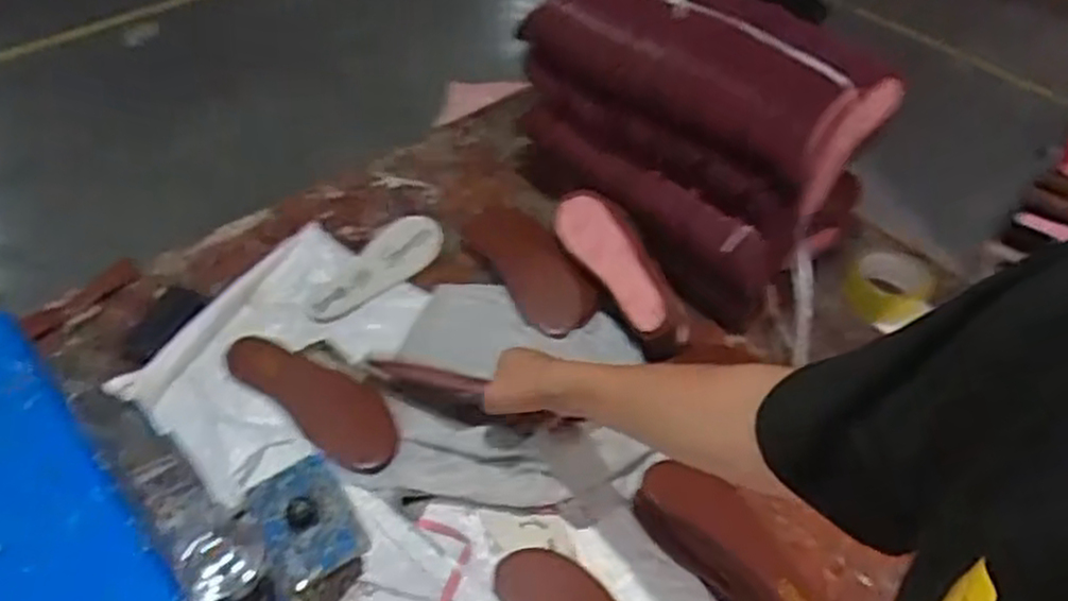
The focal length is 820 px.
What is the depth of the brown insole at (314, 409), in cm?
88.7
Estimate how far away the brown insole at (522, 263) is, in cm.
105.5
